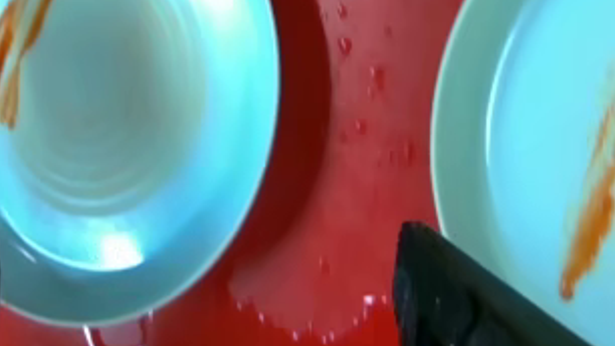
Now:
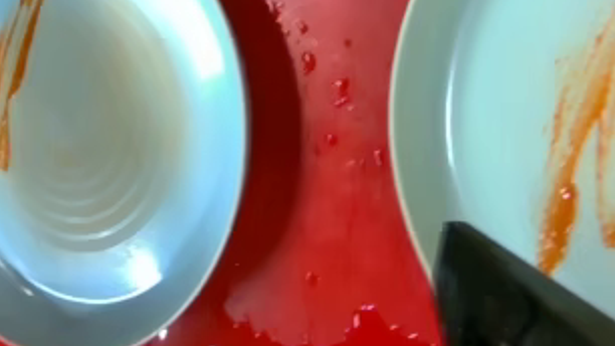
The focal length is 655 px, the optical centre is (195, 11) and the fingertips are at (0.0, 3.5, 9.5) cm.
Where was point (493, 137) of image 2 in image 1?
[534, 142]
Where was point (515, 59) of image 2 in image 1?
[567, 65]
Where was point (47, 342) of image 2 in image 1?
[37, 303]
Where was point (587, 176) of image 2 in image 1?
out of view
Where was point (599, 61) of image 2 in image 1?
out of view
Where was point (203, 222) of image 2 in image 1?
[216, 201]
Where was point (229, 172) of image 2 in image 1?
[251, 153]
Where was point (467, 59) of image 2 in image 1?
[515, 62]
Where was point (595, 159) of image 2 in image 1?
out of view
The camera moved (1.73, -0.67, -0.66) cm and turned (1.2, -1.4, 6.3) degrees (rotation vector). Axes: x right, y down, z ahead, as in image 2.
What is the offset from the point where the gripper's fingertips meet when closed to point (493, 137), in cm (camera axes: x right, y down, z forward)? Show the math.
Same point in image 1: (534, 142)
Lens distortion: small
Corrected for the turn = (534, 142) rotated by (-1.2, 1.4, -6.3) degrees = (569, 119)
Shift in x = 569 − 493 = 76 px
Pixels from centre = 569 − 195 = 374 px
Depth = (focal length × move right − pixels from centre × move ahead) ÷ shift = (655 × 1.73 − 374 × (-0.66)) ÷ 76 = (1133.15 − (-246.84)) ÷ 76 = 1379.99 ÷ 76 = 18.2 cm
Right of the camera = (x − centre x) × depth ÷ focal length = (493 − 195) × 18.2 ÷ 655 = 8.3 cm
Down from the camera = (y − centre y) × depth ÷ focal length = (137 − 11) × 18.2 ÷ 655 = 3.5 cm
From the fingertips = (right, down, depth) − fingertips = (8.3, 3.5, 18.2) − (0.0, 3.5, 9.5) = (8.3, 0.0, 8.7) cm
Would closing now pinch that exact spot? no
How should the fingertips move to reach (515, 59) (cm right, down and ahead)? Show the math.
Same point in image 1: (567, 65)
Lens distortion: small
Corrected for the turn = (567, 65) rotated by (-1.2, 1.4, -6.3) degrees = (593, 37)
Shift in x = 593 − 515 = 78 px
Pixels from centre = 593 − 195 = 398 px
Depth = (focal length × move right − pixels from centre × move ahead) ÷ shift = (655 × 1.73 − 398 × (-0.66)) ÷ 78 = (1133.15 − (-262.68)) ÷ 78 = 1395.83 ÷ 78 = 17.9 cm
Right of the camera = (x − centre x) × depth ÷ focal length = (515 − 195) × 17.9 ÷ 655 = 8.7 cm
Down from the camera = (y − centre y) × depth ÷ focal length = (59 − 11) × 17.9 ÷ 655 = 1.3 cm
From the fingertips = (right, down, depth) − fingertips = (8.7, 1.3, 17.9) − (0.0, 3.5, 9.5) = (8.7, -2.2, 8.4) cm
Would closing now pinch that exact spot? no
